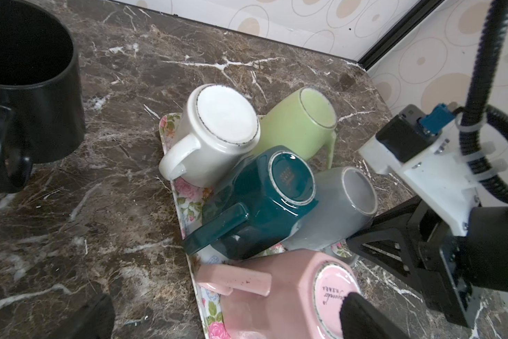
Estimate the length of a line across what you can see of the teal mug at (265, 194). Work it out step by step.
Physical span ≈ 12.3 cm
Opposite edges: (216, 250), (300, 157)
Span in the image = sqrt((300 - 216)^2 + (250 - 157)^2) = 125 px
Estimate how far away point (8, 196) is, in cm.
20.1
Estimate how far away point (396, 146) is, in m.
0.184
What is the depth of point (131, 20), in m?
0.352
